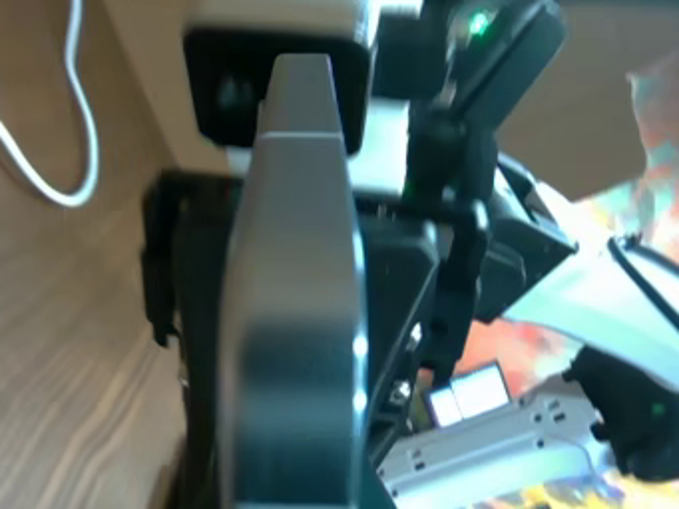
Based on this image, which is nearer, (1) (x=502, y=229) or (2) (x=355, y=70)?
(2) (x=355, y=70)

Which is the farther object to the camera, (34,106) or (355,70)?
(34,106)

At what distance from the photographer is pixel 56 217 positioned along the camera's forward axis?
538mm

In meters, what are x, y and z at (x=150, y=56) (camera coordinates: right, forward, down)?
(-0.271, 0.900, -0.283)

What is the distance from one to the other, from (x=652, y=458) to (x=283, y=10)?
0.40 m

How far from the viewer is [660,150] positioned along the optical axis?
277.1 cm

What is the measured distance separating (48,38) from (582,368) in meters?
0.59

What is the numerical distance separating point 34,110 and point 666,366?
21.00 inches

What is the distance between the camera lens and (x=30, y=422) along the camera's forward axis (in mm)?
415

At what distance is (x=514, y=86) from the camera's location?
24.3 centimetres

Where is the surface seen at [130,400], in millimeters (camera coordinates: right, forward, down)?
(-186, 561, 130)

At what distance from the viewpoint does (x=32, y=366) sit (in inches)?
17.19

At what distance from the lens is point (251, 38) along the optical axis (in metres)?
0.13

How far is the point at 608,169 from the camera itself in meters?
1.01

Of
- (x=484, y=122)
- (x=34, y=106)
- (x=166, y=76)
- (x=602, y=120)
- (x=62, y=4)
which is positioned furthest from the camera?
(x=602, y=120)

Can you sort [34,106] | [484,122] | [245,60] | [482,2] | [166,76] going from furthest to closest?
[166,76] → [34,106] → [484,122] → [482,2] → [245,60]

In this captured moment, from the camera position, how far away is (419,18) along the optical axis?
0.483ft

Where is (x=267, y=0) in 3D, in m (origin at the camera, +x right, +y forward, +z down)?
(-0.015, 0.134, -0.053)

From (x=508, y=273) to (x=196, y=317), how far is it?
15.4cm

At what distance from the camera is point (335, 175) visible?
0.246ft

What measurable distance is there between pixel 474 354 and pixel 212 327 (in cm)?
259.6

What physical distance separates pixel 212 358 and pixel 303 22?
7.7 cm

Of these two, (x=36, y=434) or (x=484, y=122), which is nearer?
(x=484, y=122)
